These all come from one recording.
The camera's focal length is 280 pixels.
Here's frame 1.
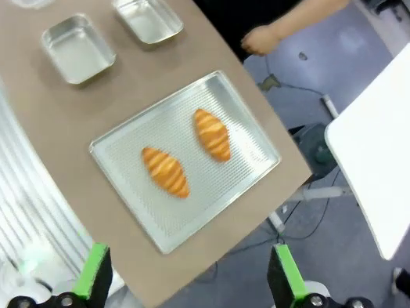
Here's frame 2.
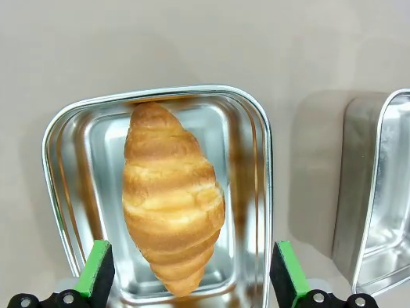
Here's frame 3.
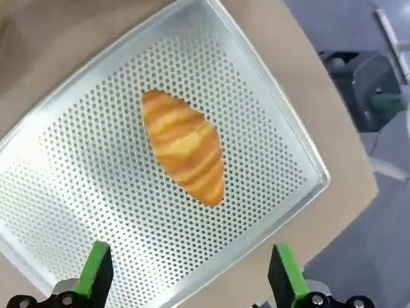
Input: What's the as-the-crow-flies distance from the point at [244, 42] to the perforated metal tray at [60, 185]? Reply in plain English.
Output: ~0.9ft
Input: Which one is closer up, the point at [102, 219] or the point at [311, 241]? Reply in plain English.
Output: The point at [102, 219].
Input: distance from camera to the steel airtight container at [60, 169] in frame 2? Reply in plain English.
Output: 0.5ft.
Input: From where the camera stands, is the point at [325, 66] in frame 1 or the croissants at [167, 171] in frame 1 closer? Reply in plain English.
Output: The croissants at [167, 171] in frame 1, by the look of it.
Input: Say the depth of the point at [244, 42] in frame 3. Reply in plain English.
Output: About 1.0ft from the camera.
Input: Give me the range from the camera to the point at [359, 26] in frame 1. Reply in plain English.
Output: 8.6ft.
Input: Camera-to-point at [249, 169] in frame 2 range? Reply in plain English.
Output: 0.6ft.
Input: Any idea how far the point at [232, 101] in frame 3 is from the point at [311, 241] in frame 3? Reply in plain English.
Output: Approximately 0.8ft.
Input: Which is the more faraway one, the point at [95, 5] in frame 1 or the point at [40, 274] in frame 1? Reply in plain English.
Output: The point at [95, 5] in frame 1, I'd say.
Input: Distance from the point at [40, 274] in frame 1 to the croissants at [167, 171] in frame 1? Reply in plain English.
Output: Looks like 1.3ft.
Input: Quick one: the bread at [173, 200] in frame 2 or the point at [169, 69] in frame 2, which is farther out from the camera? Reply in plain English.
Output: The more distant is the point at [169, 69] in frame 2.
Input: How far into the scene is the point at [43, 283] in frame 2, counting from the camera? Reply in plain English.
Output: Roughly 0.7ft from the viewpoint.
